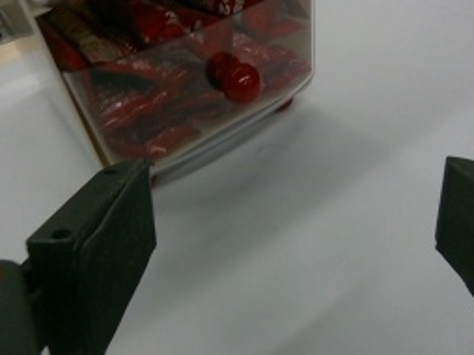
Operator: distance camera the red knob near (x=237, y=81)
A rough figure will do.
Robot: 17 cm.
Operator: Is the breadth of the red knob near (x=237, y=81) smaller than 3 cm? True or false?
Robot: True.
